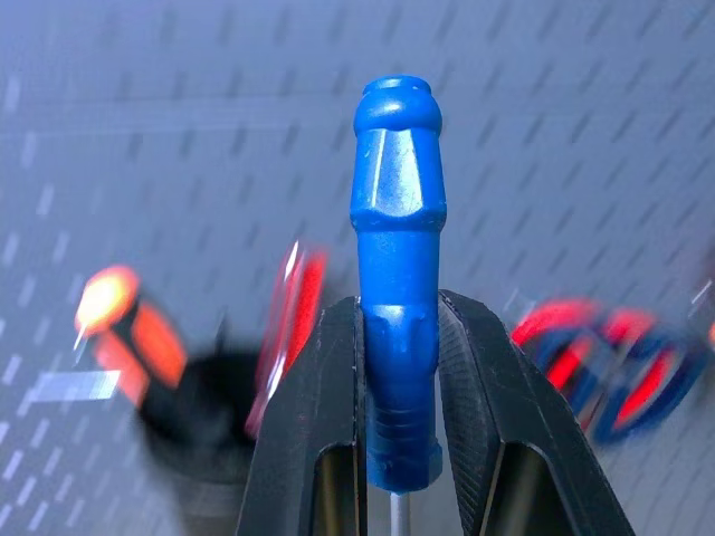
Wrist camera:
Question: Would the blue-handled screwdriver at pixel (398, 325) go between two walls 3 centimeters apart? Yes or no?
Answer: Yes

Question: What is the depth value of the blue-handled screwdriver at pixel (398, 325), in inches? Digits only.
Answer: 4

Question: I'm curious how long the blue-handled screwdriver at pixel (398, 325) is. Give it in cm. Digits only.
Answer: 9

